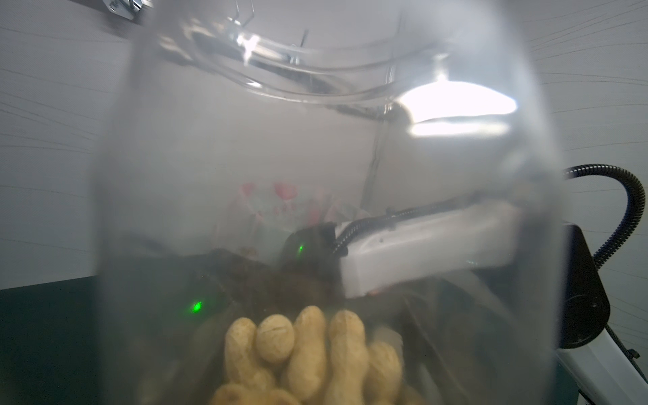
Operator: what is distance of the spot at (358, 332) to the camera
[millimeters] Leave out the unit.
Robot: 78
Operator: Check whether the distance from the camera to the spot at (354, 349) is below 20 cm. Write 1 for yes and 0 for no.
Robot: 1
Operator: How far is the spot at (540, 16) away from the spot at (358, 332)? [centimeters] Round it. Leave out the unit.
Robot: 85
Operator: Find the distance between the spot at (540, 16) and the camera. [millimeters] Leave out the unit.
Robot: 560
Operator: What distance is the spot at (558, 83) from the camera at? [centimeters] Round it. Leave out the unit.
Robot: 56
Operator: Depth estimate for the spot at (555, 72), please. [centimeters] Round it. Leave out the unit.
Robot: 56
